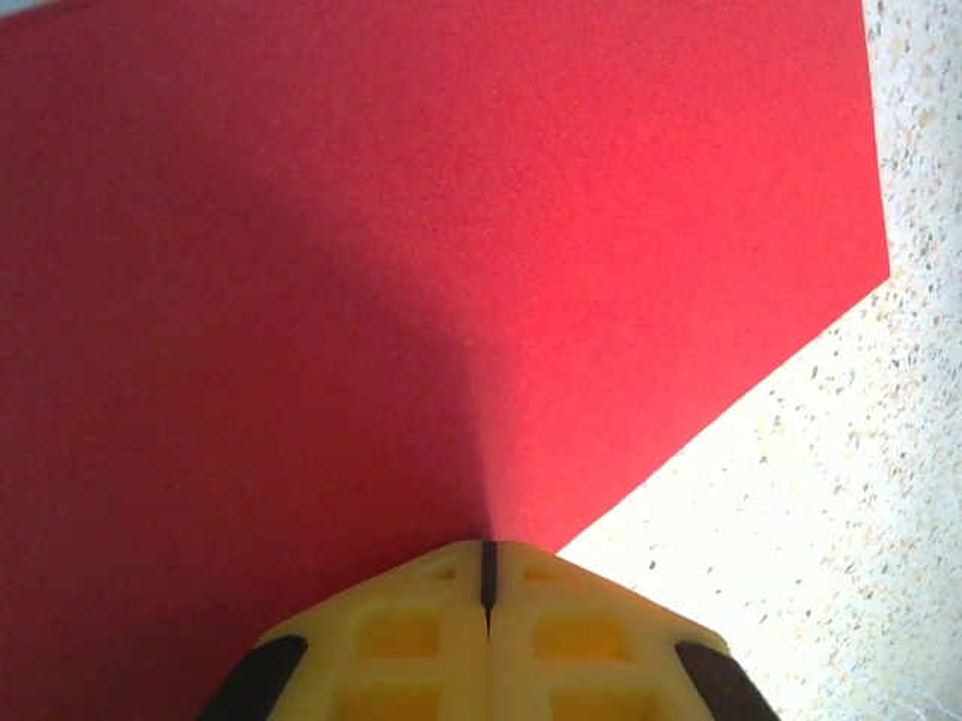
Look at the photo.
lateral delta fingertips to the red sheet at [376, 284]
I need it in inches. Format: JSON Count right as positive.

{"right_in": -0.6}

